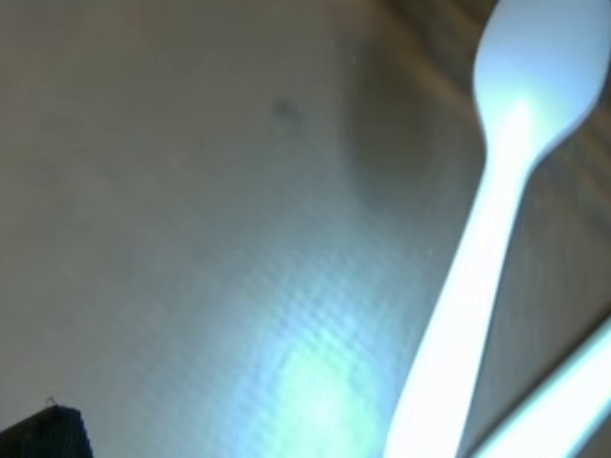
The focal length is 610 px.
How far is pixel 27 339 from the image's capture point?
0.738 feet

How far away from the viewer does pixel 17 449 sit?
8.4 centimetres

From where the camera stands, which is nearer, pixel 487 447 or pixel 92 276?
pixel 487 447

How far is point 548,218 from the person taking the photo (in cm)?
17.1

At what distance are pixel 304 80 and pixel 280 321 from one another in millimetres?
76

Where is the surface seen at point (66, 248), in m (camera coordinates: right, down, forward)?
(-0.081, 0.007, 0.214)

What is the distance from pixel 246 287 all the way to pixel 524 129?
0.325 feet

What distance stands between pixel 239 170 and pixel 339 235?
0.04 m

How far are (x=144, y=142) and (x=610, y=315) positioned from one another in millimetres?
154

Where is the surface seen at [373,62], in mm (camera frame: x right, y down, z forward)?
(20, -49, 176)

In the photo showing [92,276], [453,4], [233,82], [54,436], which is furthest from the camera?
[92,276]

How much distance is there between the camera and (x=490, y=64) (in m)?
0.16

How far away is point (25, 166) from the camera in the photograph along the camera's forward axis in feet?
0.69

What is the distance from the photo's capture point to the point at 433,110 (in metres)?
0.17

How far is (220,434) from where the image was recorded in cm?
21.2

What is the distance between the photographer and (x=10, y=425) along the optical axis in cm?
23.4

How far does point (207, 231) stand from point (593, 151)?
12.0 centimetres

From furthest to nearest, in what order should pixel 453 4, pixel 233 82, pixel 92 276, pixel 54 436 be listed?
pixel 92 276
pixel 233 82
pixel 453 4
pixel 54 436

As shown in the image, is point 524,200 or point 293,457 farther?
point 293,457

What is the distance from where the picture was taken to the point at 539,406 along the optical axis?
0.18 m

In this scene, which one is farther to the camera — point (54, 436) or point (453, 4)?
point (453, 4)

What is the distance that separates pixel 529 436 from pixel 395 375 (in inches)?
1.80

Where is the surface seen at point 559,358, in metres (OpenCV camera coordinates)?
(0.077, 0.039, 0.177)
